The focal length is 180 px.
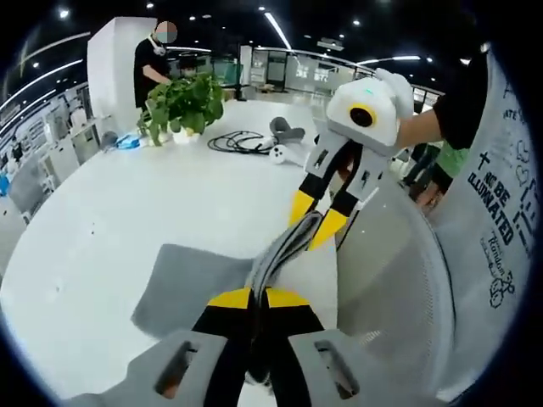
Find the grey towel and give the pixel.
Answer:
[191,284]

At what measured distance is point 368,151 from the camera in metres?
0.168

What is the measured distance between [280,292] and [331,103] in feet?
0.568

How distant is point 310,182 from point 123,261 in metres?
0.380

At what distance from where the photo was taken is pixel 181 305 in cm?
23.9

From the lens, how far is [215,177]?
1.668ft

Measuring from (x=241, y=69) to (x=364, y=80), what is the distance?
1973 millimetres

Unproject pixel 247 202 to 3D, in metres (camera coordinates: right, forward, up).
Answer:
(-0.045, 0.442, 0.010)

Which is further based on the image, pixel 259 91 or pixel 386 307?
pixel 259 91

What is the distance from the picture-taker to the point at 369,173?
164 mm

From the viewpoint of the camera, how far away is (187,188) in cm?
46.2

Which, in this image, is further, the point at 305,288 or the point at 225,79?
the point at 225,79

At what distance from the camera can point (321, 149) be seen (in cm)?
18.6

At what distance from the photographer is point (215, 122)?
3.023 ft

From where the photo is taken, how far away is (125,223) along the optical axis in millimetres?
348

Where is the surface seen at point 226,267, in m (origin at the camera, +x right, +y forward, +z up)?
(-0.071, 0.306, -0.110)

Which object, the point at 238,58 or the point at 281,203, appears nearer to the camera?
the point at 281,203

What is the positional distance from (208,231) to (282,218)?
167 mm
